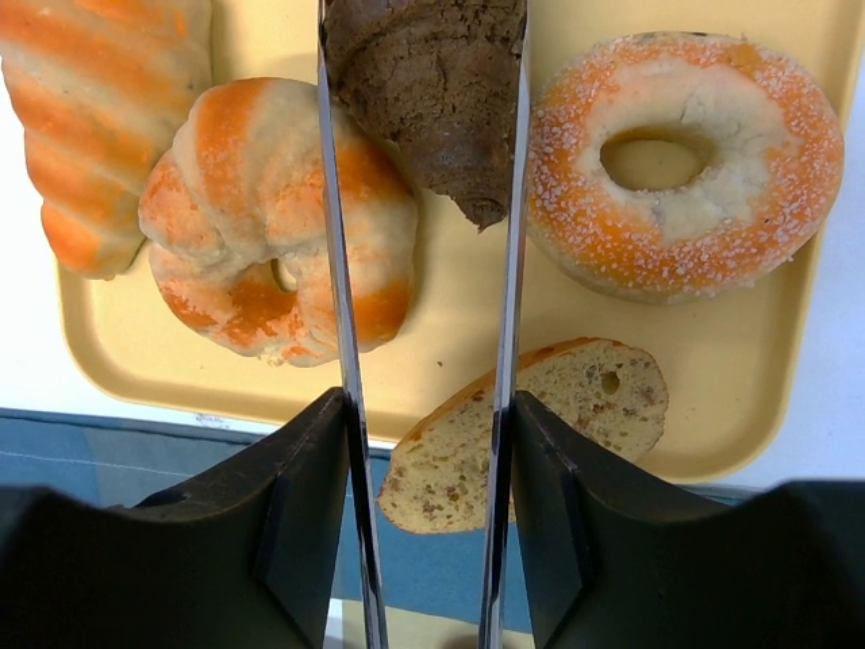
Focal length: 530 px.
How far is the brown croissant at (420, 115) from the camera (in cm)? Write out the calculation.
Physical size ≈ 5.1 cm
Edge pixels: (350, 115), (515, 115)
Size in the image = 515 - 350 = 165 px
Distance from the camera = focal length · physical size / size in the image = 530 · 5.1 / 165 = 16.4 cm
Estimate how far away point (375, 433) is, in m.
0.232
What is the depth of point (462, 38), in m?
0.147
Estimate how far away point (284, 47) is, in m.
0.208
